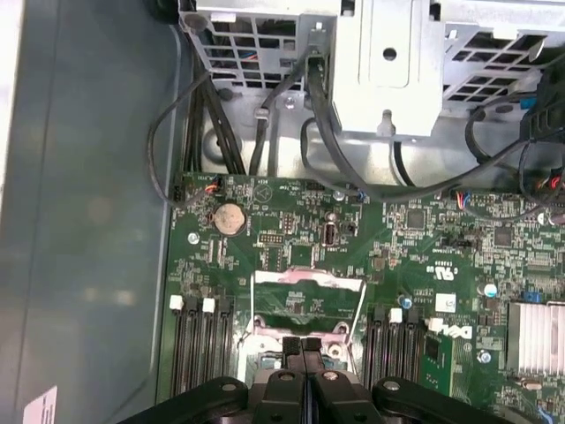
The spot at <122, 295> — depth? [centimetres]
17.8 centimetres.
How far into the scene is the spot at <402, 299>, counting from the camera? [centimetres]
22.7 centimetres.
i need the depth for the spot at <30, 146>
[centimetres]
10.5 centimetres.
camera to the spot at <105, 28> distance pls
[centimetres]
14.3 centimetres.
